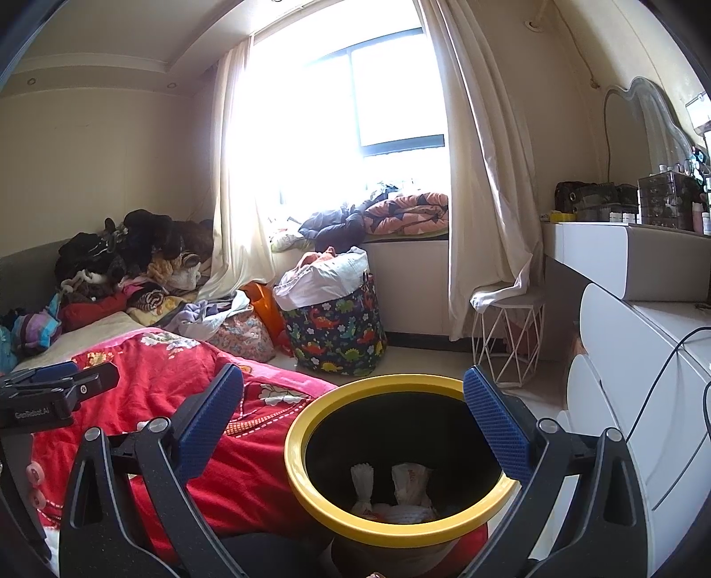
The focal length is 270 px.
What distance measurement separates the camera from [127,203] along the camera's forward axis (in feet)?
5.955

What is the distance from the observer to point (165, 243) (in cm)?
149.2

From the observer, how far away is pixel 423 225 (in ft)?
4.661

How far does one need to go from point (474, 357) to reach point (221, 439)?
1266 mm

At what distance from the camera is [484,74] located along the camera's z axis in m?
0.867

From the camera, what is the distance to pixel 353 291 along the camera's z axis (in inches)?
51.15

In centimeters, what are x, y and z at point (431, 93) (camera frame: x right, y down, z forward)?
(64.4, -165.3, 176.5)

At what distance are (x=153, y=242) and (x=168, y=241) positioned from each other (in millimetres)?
144

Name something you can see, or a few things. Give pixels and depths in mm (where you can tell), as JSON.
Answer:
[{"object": "tied white trash bag", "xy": [409, 487], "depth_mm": 351}, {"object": "white wire stool", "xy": [507, 337]}]

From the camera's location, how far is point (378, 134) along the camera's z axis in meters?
2.070

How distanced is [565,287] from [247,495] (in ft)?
4.754

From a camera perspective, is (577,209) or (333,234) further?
(333,234)

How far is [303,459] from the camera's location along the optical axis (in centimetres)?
25.0

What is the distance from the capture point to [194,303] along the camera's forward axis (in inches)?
59.78

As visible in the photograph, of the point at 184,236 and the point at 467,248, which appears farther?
the point at 184,236

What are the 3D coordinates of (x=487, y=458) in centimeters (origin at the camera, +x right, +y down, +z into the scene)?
(17.4, 21.8, 27.5)

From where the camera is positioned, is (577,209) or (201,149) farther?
(201,149)

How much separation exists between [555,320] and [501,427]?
1.392 metres
